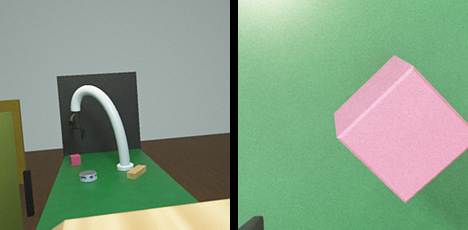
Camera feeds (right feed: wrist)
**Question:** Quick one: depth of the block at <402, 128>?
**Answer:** 20.9 centimetres

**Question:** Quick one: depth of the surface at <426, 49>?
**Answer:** 25.6 centimetres

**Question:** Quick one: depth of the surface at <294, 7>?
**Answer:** 24.2 centimetres

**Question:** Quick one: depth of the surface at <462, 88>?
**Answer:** 26.5 centimetres

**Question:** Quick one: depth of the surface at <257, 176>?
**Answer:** 27.0 centimetres

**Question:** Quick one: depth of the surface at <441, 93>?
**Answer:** 26.4 centimetres

